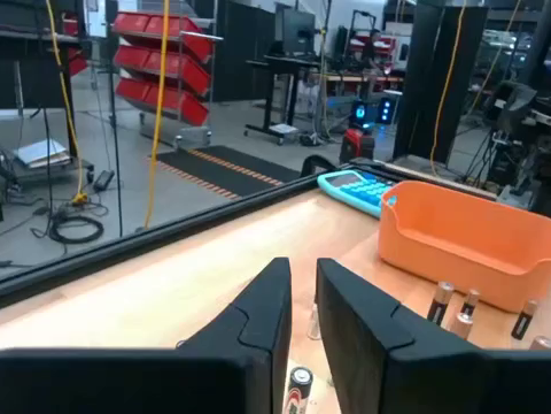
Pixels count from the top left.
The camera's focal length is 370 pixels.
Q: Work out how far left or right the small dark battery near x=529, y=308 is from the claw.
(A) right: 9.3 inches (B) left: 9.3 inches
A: A
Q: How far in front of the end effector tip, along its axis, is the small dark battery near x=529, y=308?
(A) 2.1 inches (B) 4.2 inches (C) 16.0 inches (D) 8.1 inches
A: D
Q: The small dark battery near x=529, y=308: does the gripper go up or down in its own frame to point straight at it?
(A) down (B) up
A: A
